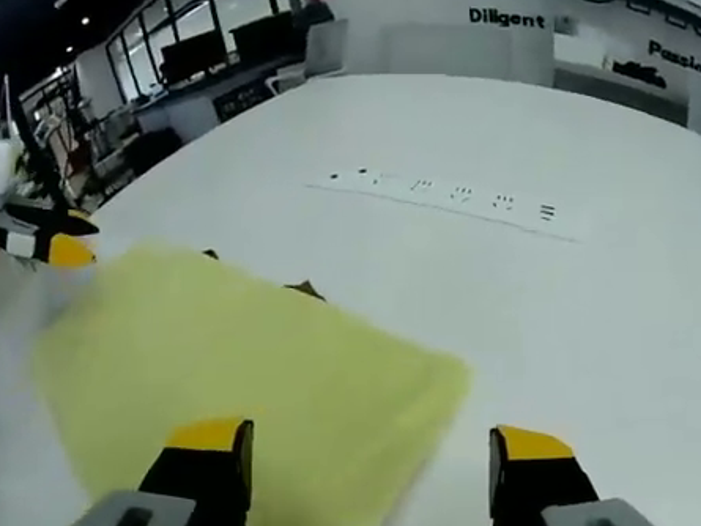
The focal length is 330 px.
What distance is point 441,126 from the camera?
445mm

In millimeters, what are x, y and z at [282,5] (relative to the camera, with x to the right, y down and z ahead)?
(-748, -2746, 2696)

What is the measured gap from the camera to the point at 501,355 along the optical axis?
17.3 cm

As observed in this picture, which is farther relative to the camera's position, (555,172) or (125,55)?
(125,55)

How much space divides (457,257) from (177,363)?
0.715 feet

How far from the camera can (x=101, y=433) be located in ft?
0.549

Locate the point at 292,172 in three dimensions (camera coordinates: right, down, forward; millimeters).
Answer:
(-73, -114, 401)

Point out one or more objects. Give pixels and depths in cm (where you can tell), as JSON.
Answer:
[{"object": "table", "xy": [660, 307]}, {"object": "garment", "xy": [251, 370], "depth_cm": 19.1}]

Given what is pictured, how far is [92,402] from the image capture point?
0.617ft

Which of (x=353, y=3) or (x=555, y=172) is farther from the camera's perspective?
(x=353, y=3)

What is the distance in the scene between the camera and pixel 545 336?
0.572ft

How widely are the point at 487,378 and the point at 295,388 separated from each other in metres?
0.108

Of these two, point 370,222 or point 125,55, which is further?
point 125,55

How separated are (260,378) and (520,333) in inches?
6.31

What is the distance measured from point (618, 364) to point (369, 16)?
2.623 metres

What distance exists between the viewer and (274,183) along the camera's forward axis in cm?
38.7

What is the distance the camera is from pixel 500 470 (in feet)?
0.236

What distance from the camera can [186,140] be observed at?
6.857ft
